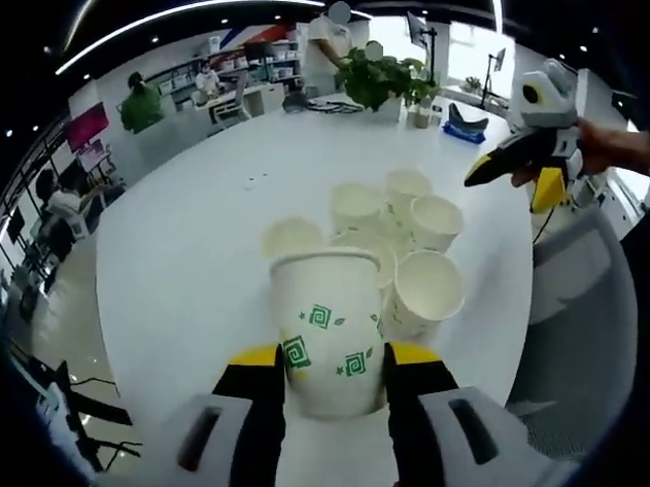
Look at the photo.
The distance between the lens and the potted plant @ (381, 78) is 0.56 m.
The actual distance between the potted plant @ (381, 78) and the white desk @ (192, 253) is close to 0.74 m.
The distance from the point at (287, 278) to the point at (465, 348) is 0.24 m.
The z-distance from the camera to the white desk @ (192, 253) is 0.34 m.
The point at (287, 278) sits 0.11 m from the camera.
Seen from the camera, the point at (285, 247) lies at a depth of 0.24 m.
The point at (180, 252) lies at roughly 0.34 m from the camera.
